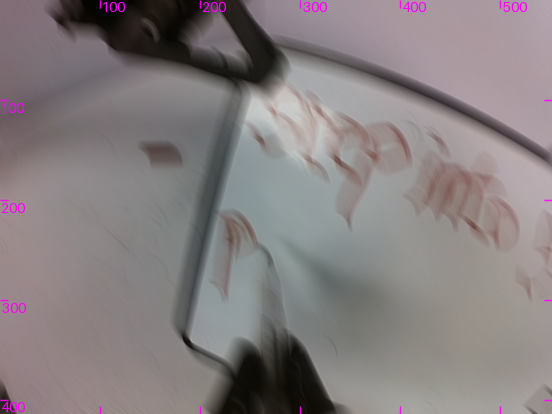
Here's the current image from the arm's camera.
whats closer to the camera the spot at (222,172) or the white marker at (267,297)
the white marker at (267,297)
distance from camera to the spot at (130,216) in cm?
The depth is 30.1 cm.
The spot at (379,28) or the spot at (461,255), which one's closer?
The spot at (461,255), by the look of it.
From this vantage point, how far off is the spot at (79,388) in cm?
The camera is 17.8 cm from the spot at (79,388).
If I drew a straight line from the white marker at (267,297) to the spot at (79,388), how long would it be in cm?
20.4 cm
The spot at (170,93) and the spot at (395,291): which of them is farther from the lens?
Farther: the spot at (170,93)
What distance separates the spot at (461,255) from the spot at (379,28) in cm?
About 54.2 cm, straight-line.
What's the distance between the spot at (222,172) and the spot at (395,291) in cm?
It's about 11.5 cm.
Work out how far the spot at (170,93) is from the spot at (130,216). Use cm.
I'd say 28.7 cm.
